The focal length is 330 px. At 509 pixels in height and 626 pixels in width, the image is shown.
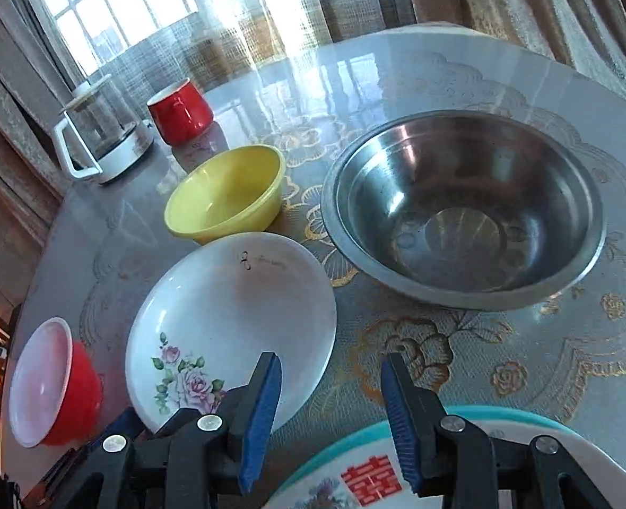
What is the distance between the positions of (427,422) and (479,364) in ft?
0.377

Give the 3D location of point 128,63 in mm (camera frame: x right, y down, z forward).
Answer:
(-537, -556, 716)

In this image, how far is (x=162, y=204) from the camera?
374mm

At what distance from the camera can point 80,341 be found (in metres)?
0.268

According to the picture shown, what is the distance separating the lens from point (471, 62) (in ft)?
1.333

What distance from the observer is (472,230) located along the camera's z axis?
0.211m

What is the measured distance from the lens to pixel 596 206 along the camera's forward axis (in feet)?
0.427

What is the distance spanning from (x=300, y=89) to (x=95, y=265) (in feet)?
1.291

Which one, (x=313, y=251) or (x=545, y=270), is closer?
(x=545, y=270)

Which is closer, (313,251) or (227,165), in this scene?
(313,251)

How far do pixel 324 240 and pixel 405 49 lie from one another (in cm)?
47.0

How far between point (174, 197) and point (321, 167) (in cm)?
14.3

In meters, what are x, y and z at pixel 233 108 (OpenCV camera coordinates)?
(-0.138, -0.252, 0.511)

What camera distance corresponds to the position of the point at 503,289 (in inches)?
6.87

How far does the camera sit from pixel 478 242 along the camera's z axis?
0.665 feet

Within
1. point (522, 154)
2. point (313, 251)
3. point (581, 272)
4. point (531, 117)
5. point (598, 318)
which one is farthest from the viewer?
point (531, 117)

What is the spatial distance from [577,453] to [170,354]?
24.5 cm

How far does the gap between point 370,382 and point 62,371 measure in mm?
281

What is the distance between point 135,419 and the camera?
0.178 meters

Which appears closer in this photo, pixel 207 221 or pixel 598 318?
pixel 598 318

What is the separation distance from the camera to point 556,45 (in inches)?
22.66

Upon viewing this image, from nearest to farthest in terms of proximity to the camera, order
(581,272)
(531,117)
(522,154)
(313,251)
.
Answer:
(581,272) → (522,154) → (313,251) → (531,117)

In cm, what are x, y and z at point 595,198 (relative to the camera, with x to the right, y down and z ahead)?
(16.0, -3.5, 13.2)
